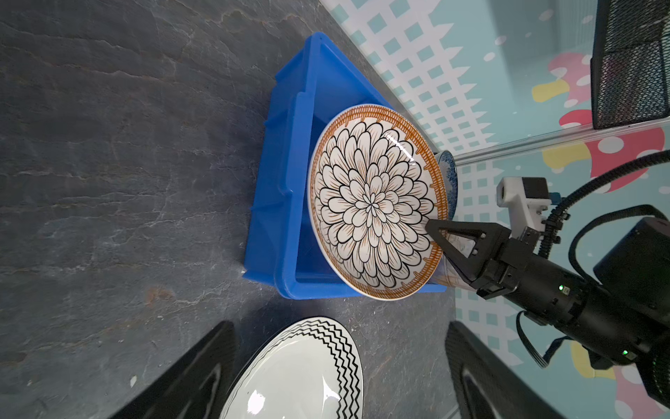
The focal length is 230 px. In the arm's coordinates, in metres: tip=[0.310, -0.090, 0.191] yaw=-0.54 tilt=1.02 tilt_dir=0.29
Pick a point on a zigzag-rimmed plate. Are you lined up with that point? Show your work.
Zigzag-rimmed plate: at (301, 379)
Going straight down, the gripper lands at: (186, 293)
Error right in the picture ≈ 0.124 m
Error up in the picture ≈ -0.100 m
Picture right, in the arm's axes = (cos(yaw), sin(yaw)) = (cos(-0.54), sin(-0.54)) = (0.858, -0.514)
Picture up, in the arm's axes = (-sin(yaw), cos(yaw)) = (0.514, 0.858)
Move = error right × picture right + error up × picture up = 0.124 × (0.858, -0.514) + (-0.100) × (0.514, 0.858) = (0.055, -0.150) m
New position = tip + move = (0.310, -0.090) + (0.055, -0.150) = (0.365, -0.240) m
Distance to move = √(0.055² + (-0.150)²) = 0.160 m
Lined up (within 0.02 m)? 0.160 ≥ 0.02, so no
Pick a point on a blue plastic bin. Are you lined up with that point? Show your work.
Blue plastic bin: at (294, 121)
Going straight down, the gripper lands at: (186, 293)
Error right in the picture ≈ 0.036 m
Error up in the picture ≈ 0.137 m
Picture right, in the arm's axes = (cos(yaw), sin(yaw)) = (cos(-0.54), sin(-0.54)) = (0.858, -0.514)
Picture up, in the arm's axes = (-sin(yaw), cos(yaw)) = (0.514, 0.858)
Move = error right × picture right + error up × picture up = 0.036 × (0.858, -0.514) + 0.137 × (0.514, 0.858) = (0.101, 0.099) m
New position = tip + move = (0.310, -0.090) + (0.101, 0.099) = (0.411, 0.009) m
Distance to move = √(0.101² + 0.099²) = 0.141 m
Lined up (within 0.02 m)? 0.141 ≥ 0.02, so no
